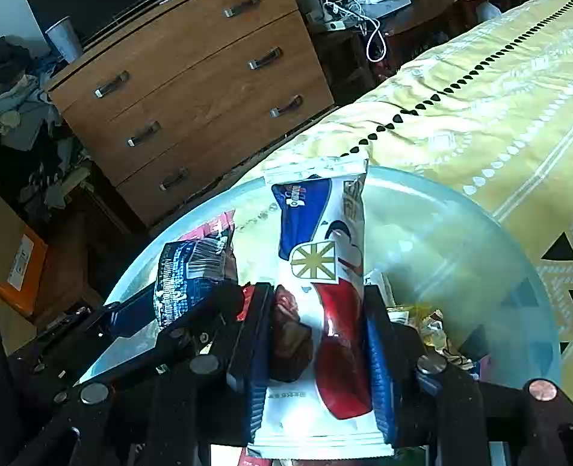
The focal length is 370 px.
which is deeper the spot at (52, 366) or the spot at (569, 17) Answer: spot at (569, 17)
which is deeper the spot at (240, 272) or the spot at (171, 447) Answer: spot at (240, 272)
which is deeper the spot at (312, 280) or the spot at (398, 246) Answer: spot at (398, 246)
